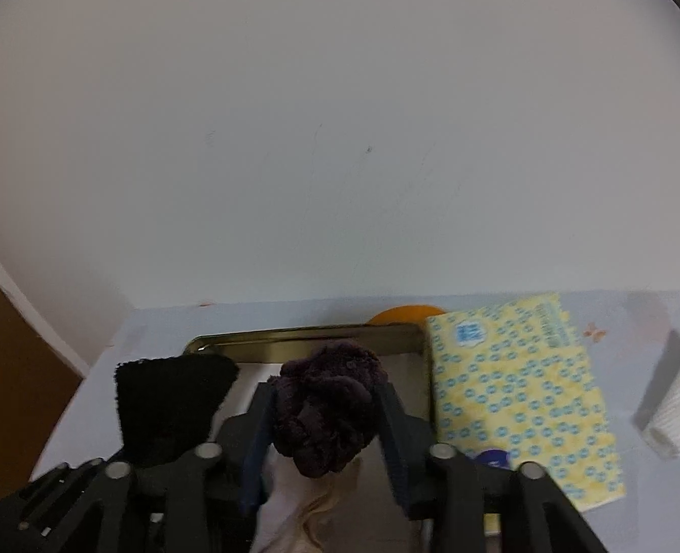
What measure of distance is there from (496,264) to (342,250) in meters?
0.112

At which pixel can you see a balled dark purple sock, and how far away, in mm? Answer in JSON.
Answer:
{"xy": [327, 418], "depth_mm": 102}

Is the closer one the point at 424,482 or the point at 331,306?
the point at 424,482

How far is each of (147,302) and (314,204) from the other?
305mm

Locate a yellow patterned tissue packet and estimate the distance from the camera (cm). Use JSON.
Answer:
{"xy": [517, 398], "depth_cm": 10.2}

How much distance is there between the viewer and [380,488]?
127 mm

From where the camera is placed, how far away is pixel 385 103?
150mm

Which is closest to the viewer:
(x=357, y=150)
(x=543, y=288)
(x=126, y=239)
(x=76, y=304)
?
(x=357, y=150)

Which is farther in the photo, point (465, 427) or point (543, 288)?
point (543, 288)

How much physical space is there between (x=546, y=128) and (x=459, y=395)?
14.5cm

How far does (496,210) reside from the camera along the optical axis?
0.565 feet

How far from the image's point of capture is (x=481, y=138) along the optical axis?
146 millimetres

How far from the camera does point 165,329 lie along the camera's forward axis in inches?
12.66

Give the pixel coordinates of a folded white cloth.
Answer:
[679,408]

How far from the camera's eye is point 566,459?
75mm

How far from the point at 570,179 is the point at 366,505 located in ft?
0.690

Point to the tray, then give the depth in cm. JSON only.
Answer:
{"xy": [299, 337], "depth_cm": 18.4}

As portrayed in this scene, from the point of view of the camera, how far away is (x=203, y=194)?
22.3 cm

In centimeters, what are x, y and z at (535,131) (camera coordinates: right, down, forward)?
(10.6, -8.1, 13.1)

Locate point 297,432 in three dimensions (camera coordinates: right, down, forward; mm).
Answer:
(-14, 54, 97)

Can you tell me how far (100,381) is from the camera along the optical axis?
0.939 ft
